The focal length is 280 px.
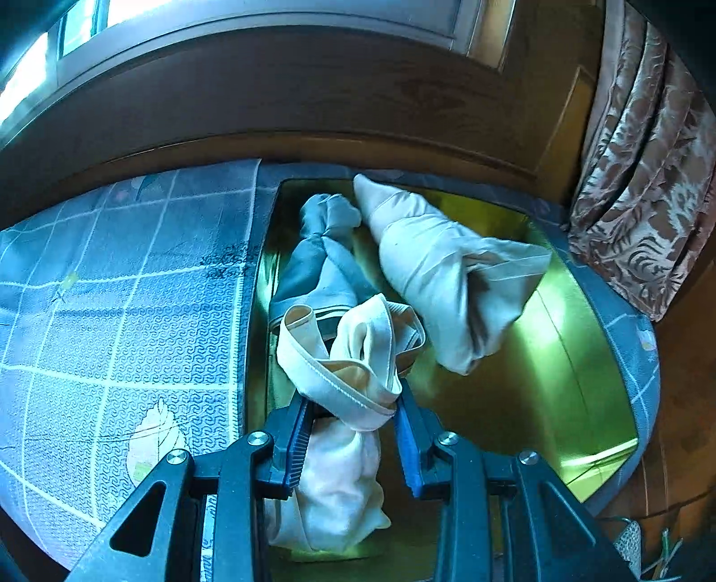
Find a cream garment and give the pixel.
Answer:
(354, 358)

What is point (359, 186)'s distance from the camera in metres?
0.212

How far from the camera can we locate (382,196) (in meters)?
0.202

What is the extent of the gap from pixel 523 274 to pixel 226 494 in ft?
0.584

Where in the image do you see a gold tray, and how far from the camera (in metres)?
(560, 358), 0.204 metres

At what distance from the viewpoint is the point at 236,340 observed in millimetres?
175

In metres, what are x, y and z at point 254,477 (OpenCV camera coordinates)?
(-0.027, 0.046, 0.063)

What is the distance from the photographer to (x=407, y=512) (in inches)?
5.30

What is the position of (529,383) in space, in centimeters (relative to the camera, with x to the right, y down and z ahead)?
(15.4, 6.3, 19.8)

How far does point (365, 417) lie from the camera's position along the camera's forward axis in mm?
96

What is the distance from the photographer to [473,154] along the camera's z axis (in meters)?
0.322

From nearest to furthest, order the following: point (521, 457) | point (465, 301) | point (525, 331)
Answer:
1. point (521, 457)
2. point (465, 301)
3. point (525, 331)

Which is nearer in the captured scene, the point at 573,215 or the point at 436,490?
the point at 436,490

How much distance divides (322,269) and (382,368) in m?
0.089

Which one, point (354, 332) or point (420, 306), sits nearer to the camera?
point (354, 332)

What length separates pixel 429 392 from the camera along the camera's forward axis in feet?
0.608

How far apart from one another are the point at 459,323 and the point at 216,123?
34.3cm

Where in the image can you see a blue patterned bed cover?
[125,305]

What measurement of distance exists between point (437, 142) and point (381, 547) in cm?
42.3

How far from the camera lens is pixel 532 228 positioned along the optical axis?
25.0 centimetres

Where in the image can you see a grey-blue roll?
(318, 251)
